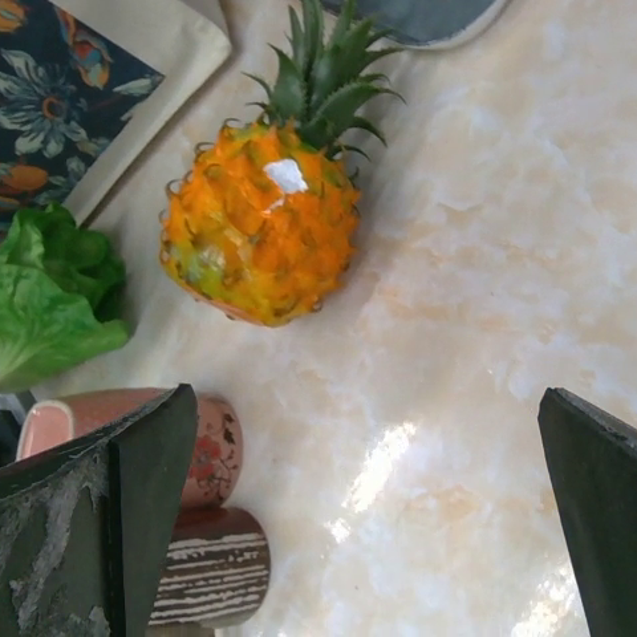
Distance, please: fingertips to the pineapple at pixel (266, 239).
A. 98 mm
B. 151 mm
=> B
